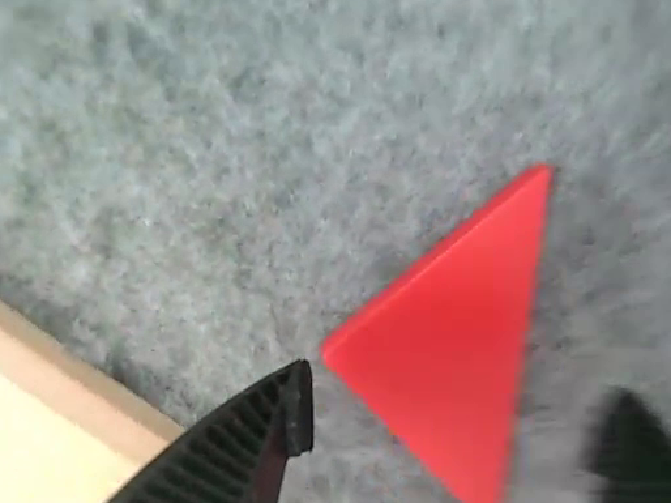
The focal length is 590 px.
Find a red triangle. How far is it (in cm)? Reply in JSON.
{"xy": [430, 353], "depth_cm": 15.5}
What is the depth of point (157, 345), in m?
0.153
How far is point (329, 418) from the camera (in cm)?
16.2
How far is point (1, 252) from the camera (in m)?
0.143
